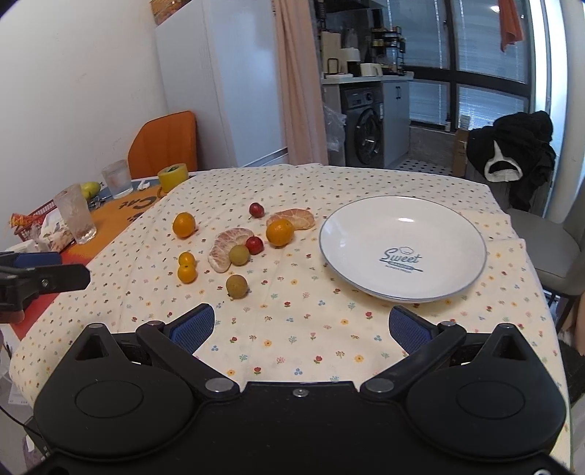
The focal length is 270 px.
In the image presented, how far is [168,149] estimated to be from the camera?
3.747 ft

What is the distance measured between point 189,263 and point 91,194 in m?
0.684

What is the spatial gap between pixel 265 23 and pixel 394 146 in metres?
1.719

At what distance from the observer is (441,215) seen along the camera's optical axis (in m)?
0.347

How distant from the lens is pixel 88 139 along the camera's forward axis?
96.6 cm

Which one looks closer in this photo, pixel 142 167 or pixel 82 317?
pixel 82 317

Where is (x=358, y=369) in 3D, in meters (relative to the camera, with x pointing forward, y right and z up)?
(0.218, 0.051, -0.112)

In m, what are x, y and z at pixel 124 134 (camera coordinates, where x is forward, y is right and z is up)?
(1.121, -0.911, 0.557)

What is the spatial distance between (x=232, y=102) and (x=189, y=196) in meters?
0.647

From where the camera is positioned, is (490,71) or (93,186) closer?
(93,186)

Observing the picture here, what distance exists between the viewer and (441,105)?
2238 millimetres

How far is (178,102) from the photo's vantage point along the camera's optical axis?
3.768 feet

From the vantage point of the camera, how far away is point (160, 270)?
36.3 centimetres

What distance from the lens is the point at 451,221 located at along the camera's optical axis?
335 mm

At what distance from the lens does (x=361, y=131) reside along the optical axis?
5.841 feet

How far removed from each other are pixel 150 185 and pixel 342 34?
2462mm

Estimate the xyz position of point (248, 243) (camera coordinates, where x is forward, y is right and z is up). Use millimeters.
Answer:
(367, -71, -2)

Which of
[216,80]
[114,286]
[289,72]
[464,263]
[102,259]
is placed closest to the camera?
[464,263]

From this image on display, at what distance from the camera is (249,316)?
0.924 ft

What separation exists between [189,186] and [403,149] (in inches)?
96.10

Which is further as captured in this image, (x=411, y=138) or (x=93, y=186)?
(x=411, y=138)

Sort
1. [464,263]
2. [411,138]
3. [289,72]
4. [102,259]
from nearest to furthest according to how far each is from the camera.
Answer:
[464,263], [102,259], [289,72], [411,138]

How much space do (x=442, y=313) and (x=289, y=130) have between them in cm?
122.7
